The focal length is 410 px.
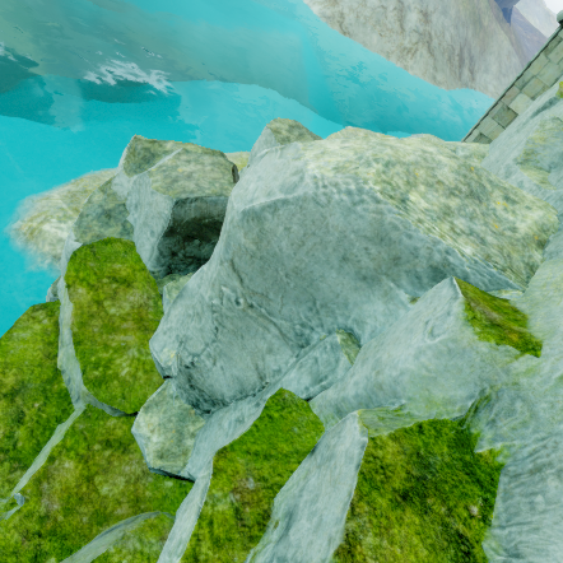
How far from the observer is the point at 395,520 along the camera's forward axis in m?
2.29

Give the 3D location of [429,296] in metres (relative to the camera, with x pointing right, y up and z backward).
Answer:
(1.29, -0.14, -3.49)

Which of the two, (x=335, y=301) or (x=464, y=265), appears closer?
(x=464, y=265)

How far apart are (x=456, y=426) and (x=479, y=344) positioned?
0.62m

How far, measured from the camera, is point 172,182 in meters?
7.58

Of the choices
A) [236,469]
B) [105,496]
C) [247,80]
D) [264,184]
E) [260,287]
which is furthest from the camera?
[247,80]

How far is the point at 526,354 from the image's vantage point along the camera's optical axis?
2.61 metres

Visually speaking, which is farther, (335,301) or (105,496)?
(105,496)

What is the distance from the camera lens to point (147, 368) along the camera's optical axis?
6.70 meters

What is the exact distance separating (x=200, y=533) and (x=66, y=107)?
20272 mm

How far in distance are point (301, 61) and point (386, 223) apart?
102 ft

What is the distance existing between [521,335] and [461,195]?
1585mm

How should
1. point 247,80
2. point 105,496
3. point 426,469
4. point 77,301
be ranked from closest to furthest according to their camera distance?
point 426,469 < point 105,496 < point 77,301 < point 247,80

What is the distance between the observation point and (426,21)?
34.0m

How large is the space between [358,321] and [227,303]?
1639mm

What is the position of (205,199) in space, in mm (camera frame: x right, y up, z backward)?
(-1323, 1409, -7402)

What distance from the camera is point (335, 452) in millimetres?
2924

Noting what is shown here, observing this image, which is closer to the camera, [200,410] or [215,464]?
[215,464]

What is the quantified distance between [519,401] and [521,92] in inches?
419

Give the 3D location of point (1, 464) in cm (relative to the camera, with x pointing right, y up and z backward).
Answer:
(-408, -270, -589)

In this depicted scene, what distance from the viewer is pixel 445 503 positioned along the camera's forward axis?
242 cm

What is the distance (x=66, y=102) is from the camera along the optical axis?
745 inches

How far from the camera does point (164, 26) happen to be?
29.0 meters
